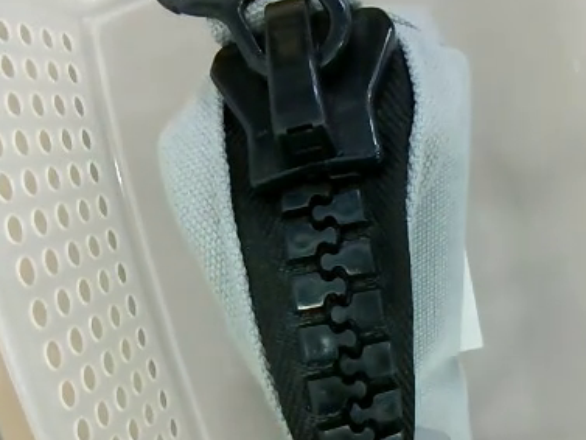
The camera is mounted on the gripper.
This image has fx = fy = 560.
Input: Measure the straight-line distance from the pouch at pixel x=436, y=168 to the point at x=437, y=221. A rough figure will do.
Output: 1 cm
Input: I'm wondering how far the point at x=238, y=156 is from the point at x=499, y=394. A rough figure will do.
Output: 15 cm
Input: Estimate the distance between the camera and the pouch at pixel x=436, y=168. A rough figure will do.
Output: 9 cm
Input: Tell me the distance from the camera to the point at x=238, y=156. A rough figure will do.
Output: 9 cm
Input: Would the point at x=437, y=221 be more than 20 cm from the camera in this shot? Reply YES or NO.
Output: NO
Input: Under 30 cm from the camera, the point at x=115, y=268? Reply YES or NO.
Output: YES
Input: So how far away from us is the point at x=31, y=213 in this picture? A rough figure will do.
Output: 15 cm
